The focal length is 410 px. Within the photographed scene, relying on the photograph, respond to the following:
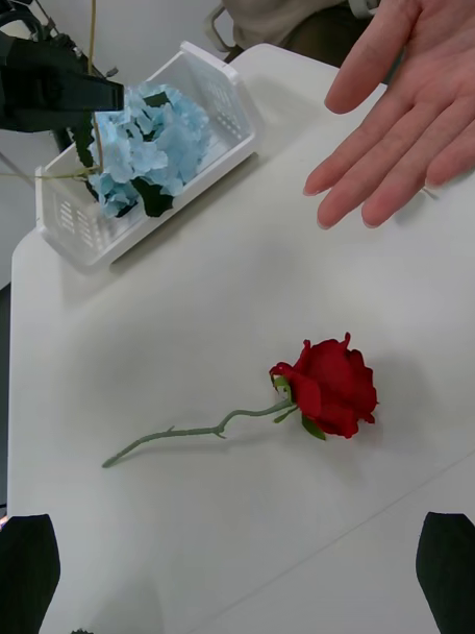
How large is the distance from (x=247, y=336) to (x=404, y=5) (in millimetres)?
312

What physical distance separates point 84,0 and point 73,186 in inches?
58.59

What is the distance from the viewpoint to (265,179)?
0.602m

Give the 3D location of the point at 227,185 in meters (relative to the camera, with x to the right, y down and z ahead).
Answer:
(-0.016, -0.206, 0.644)

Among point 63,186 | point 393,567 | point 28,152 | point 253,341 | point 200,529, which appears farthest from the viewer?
point 28,152

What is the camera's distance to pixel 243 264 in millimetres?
527

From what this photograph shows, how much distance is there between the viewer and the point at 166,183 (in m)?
0.603

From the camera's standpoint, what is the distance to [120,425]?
48.2cm

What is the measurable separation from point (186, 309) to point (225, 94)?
35.2 cm

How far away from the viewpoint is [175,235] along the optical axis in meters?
0.640

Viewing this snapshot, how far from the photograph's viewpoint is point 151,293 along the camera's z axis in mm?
591

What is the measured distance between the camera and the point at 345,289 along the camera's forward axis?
1.409 ft

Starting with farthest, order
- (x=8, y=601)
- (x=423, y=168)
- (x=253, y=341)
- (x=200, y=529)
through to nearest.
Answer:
(x=253, y=341) > (x=200, y=529) > (x=423, y=168) > (x=8, y=601)

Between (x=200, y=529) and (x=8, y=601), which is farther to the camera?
(x=200, y=529)

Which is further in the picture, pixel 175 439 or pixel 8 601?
pixel 175 439

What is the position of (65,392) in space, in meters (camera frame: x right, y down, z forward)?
(-0.243, 0.107, 0.567)

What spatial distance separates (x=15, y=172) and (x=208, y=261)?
1.904 metres

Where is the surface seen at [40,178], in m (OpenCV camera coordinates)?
(-0.356, -0.249, 0.730)

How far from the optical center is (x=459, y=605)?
0.272 ft

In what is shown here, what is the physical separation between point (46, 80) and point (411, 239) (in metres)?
0.366

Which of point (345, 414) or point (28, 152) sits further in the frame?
point (28, 152)

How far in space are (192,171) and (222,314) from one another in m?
0.278

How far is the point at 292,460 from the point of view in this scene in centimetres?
35.8
